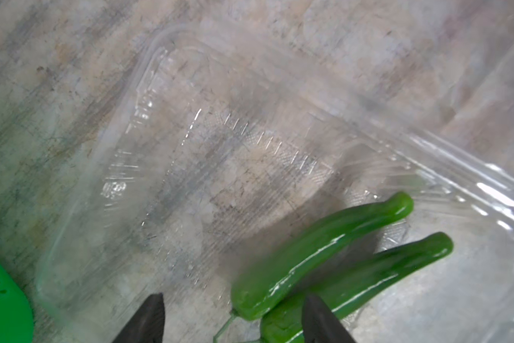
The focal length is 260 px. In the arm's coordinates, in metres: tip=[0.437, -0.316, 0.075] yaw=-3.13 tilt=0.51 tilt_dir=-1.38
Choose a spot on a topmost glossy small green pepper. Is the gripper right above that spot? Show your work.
Topmost glossy small green pepper: at (262, 287)
Where the gripper would land: (244, 256)
Gap right in the picture: about 0.010 m
Gap up in the picture: about -0.007 m
Picture right, in the arm's axes = (cos(yaw), sin(yaw)) = (cos(-3.13), sin(-3.13)) = (-1.000, -0.012)
Picture up, in the arm's axes = (-sin(yaw), cos(yaw)) = (0.012, -1.000)
Move = gap right * picture right + gap up * picture up = 0.010 * (-1.000, -0.012) + (-0.007) * (0.012, -1.000) = (-0.010, 0.007) m
Target = tip + move = (0.437, -0.316) + (-0.010, 0.007) = (0.427, -0.309) m
Length of the move = sqrt((-0.010)^2 + 0.007^2) = 0.012 m
Lined up (within 0.02 m)? 0.012 < 0.02, so yes
